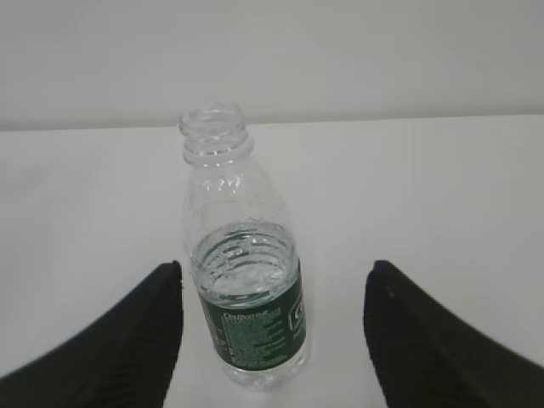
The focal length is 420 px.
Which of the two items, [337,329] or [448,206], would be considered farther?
[448,206]

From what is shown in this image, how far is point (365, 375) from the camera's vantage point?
259 millimetres

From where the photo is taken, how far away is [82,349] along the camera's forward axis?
7.6 cm

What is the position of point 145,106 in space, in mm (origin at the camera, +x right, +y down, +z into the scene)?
(-174, -112, 569)

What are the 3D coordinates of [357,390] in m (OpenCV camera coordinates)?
(0.050, 0.121, 0.252)

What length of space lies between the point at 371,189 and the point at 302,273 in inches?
4.84

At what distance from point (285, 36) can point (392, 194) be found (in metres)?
0.225

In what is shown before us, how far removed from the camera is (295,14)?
0.468 m

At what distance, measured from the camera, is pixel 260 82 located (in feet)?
1.725

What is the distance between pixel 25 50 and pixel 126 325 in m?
0.572

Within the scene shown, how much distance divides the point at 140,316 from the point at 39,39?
21.72 inches

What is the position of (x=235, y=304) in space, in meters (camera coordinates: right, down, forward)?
(-0.020, 0.059, 0.213)

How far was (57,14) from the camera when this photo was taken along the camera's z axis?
19.71 inches

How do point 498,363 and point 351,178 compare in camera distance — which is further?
point 351,178

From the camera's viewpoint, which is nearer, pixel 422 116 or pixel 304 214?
pixel 304 214

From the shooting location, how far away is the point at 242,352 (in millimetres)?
233

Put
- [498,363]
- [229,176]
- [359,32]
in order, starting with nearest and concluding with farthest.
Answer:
[498,363]
[229,176]
[359,32]

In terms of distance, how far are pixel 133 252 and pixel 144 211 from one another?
5.8cm

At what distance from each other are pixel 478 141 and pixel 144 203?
360mm

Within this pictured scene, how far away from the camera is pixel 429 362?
0.081 m

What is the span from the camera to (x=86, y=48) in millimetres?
525

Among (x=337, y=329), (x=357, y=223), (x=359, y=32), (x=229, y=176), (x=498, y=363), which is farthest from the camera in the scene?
(x=359, y=32)

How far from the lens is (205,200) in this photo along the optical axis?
0.666ft
